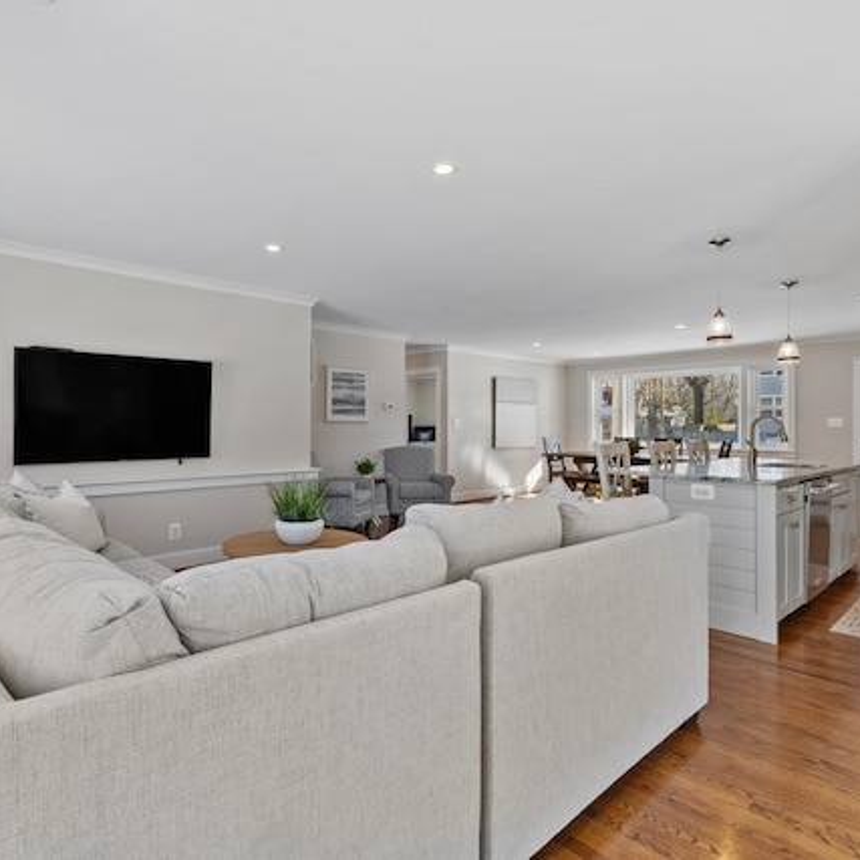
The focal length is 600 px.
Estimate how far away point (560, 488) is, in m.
2.191
